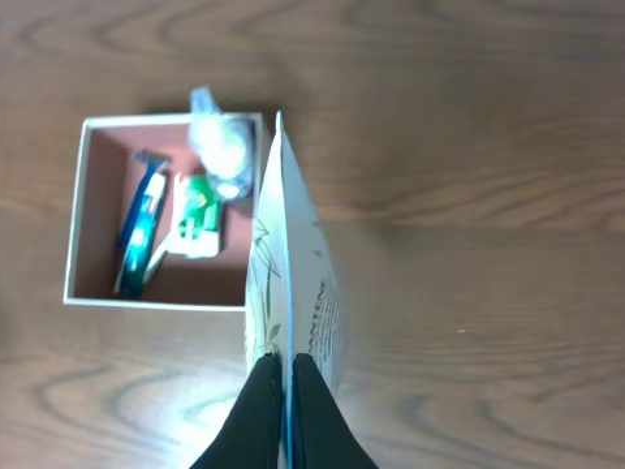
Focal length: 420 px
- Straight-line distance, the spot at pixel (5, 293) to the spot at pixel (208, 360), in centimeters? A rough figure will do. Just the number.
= 27
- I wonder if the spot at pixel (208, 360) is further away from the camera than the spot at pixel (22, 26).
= nope
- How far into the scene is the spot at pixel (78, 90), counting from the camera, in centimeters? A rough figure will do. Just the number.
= 53
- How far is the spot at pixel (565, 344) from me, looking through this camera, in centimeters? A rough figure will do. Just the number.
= 45
